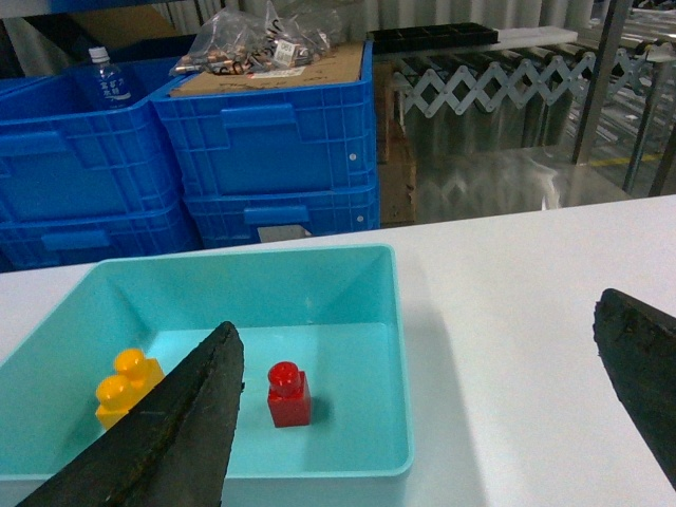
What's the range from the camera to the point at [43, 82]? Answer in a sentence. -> Looking through the camera, the point at [43, 82] is about 0.787 metres away.
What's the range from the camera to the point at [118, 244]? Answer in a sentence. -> Looking through the camera, the point at [118, 244] is about 0.705 metres away.
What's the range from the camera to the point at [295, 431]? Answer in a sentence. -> Looking through the camera, the point at [295, 431] is about 0.363 metres away.
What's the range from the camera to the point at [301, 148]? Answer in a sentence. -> Looking through the camera, the point at [301, 148] is about 0.639 metres away.
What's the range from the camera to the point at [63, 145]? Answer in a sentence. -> Looking through the camera, the point at [63, 145] is about 0.615 metres away.
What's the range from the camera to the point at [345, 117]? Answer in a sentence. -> Looking through the camera, the point at [345, 117] is about 0.606 metres away.
